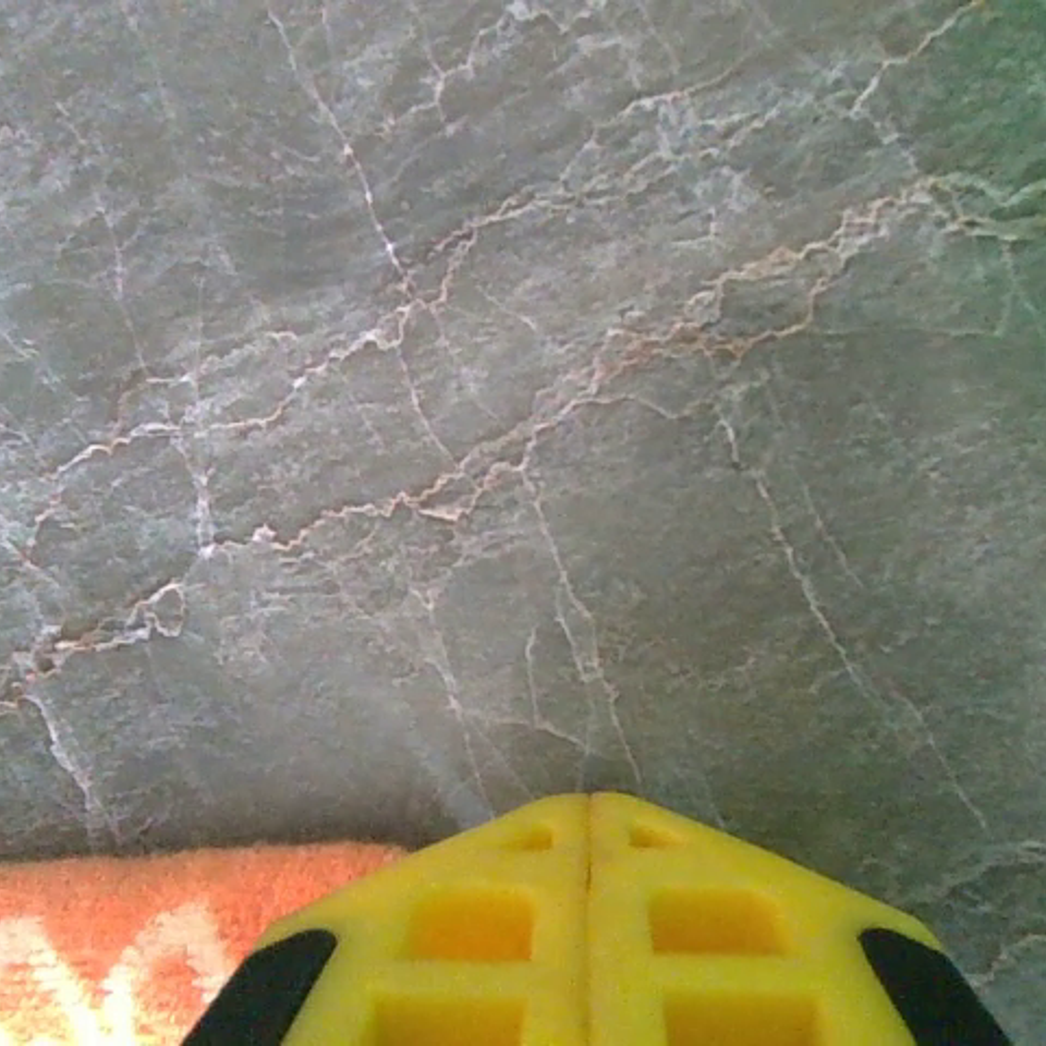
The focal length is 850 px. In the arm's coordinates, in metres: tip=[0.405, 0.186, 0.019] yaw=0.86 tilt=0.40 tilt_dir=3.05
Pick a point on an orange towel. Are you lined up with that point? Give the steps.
Orange towel: pixel (88, 949)
Where the gripper would land: (597, 833)
Error right in the picture ≈ -0.063 m
Error up in the picture ≈ -0.020 m
Picture right, in the arm's axes = (cos(yaw), sin(yaw)) = (cos(0.86), sin(0.86)) = (0.652, 0.758)
Picture up, in the arm's axes = (-sin(yaw), cos(yaw)) = (-0.758, 0.652)
Move = error right × picture right + error up × picture up = -0.063 × (0.652, 0.758) + (-0.020) × (-0.758, 0.652) = (-0.026, -0.061) m
Target = tip + move = (0.405, 0.186) + (-0.026, -0.061) = (0.379, 0.125) m
Distance to move = √((-0.026)² + (-0.061)²) = 0.066 m
Lined up (within 0.02 m)? 0.066 ≥ 0.02, so no
